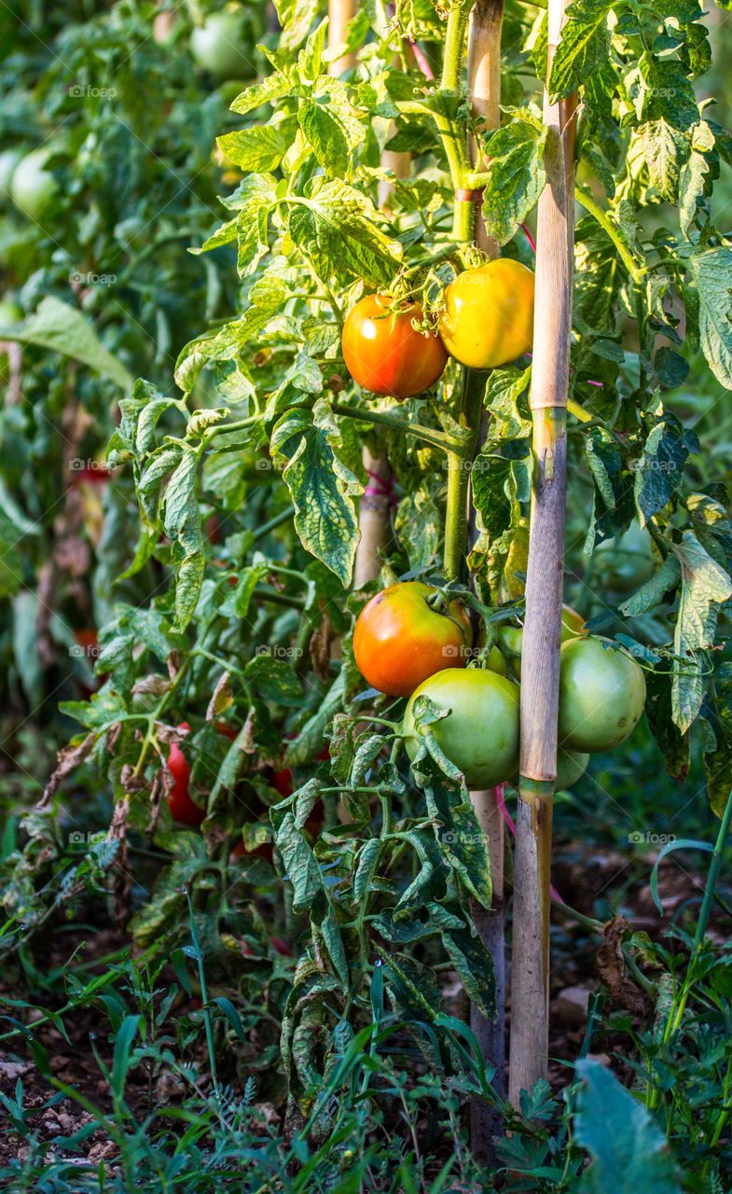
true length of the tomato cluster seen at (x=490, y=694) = 7 in
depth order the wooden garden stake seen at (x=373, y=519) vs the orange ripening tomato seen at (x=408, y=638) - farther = The wooden garden stake
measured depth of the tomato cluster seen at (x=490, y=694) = 37 in
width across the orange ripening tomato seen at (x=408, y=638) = 3 in
